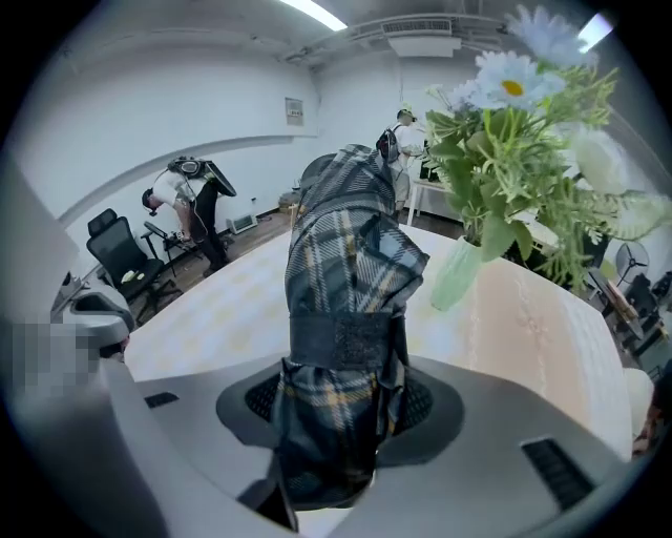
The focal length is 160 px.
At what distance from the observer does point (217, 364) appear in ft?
0.516

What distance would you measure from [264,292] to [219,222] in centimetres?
260.9

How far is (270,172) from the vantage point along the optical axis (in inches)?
93.38

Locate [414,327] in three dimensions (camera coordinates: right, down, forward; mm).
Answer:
(102, 79, 198)

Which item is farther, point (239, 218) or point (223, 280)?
point (239, 218)

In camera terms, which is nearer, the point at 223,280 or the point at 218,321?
the point at 218,321

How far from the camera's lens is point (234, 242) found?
201.6cm

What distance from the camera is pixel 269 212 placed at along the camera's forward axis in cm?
271.4

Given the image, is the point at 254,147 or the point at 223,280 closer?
the point at 223,280

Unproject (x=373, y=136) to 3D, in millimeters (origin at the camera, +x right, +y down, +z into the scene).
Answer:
(568, -2217, 2171)

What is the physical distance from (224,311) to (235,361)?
0.096 metres

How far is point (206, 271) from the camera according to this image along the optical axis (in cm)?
153.6

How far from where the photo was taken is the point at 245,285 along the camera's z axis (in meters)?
0.273

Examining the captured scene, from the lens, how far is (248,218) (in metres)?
2.262

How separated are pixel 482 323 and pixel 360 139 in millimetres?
3168

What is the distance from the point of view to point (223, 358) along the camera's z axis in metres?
0.164

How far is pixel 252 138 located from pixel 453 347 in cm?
304.6

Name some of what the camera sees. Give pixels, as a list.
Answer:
- pale green vase (460,275)
